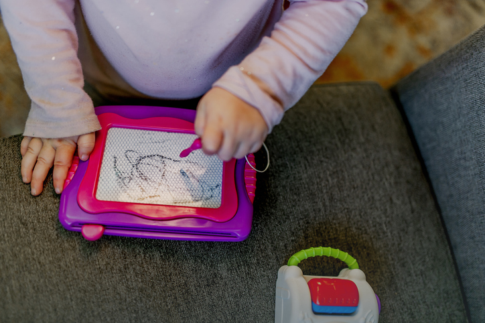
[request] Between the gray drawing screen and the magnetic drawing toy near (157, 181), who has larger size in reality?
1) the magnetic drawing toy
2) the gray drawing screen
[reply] 1)
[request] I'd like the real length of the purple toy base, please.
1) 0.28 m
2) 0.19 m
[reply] 2)
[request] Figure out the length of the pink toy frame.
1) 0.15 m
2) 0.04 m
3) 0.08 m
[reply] 1)
